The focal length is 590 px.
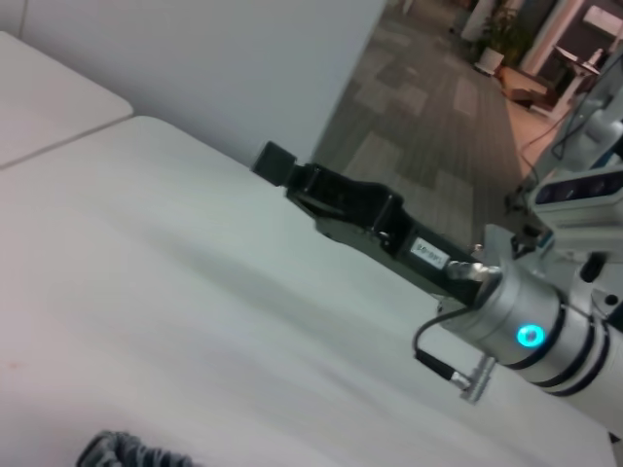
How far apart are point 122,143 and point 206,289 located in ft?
0.744

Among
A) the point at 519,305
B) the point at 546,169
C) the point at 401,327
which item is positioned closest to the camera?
the point at 519,305

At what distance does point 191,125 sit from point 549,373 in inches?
21.04

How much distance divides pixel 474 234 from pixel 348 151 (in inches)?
29.39

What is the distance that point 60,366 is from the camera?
1.189 feet

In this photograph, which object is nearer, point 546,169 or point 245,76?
point 245,76

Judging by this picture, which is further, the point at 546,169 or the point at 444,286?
the point at 546,169

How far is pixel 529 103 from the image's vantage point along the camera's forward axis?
6.254 meters

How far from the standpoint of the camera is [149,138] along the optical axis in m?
0.651

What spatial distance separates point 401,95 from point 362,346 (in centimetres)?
401.0

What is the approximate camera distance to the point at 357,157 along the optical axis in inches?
116.52

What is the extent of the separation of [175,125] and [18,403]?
468 millimetres

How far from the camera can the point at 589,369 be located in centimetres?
31.6

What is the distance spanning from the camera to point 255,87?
0.691 metres

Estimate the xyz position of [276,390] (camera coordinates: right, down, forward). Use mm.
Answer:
(-20, 109, 418)

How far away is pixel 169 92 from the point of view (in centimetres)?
72.0

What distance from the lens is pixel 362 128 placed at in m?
3.345

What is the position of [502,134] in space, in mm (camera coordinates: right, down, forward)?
(1527, -786, 4608)

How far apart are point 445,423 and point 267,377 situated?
147 millimetres

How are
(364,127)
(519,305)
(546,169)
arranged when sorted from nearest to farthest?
1. (519,305)
2. (546,169)
3. (364,127)

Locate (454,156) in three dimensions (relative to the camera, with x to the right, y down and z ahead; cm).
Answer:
(90.6, -48.8, 361.4)

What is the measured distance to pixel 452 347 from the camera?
55.1cm

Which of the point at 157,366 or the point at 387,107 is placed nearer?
the point at 157,366
